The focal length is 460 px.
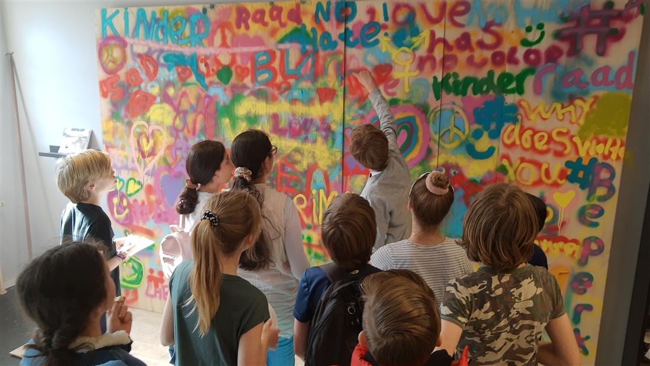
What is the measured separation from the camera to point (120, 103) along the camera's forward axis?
3.12 metres

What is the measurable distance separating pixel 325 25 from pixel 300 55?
0.22 metres

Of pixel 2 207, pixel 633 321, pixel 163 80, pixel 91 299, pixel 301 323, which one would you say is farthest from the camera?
pixel 2 207

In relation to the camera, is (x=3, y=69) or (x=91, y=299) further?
(x=3, y=69)

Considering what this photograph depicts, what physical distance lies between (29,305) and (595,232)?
2356 millimetres

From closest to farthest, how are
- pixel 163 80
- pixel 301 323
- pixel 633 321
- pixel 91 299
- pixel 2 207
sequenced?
pixel 91 299 → pixel 301 323 → pixel 633 321 → pixel 163 80 → pixel 2 207

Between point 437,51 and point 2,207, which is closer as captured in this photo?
point 437,51

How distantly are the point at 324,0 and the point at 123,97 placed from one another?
1556 mm

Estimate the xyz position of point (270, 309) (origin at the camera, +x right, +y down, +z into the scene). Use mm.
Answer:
(-189, 441, 1594)

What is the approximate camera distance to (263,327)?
137 cm

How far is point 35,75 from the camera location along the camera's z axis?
3410 mm

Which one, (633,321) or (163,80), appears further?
(163,80)

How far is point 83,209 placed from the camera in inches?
80.1

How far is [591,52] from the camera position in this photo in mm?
2107

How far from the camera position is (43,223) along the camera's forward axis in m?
3.68

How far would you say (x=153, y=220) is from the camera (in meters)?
3.19

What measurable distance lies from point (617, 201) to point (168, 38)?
271 cm

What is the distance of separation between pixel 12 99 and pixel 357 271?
3438mm

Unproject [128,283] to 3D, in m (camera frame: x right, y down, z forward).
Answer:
(-1.45, 0.74, 3.37)

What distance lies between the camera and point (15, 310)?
3344 mm

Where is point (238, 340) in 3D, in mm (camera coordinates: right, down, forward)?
(-250, 455, 1316)

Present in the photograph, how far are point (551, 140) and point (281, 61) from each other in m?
1.51

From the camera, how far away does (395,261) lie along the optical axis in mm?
1604
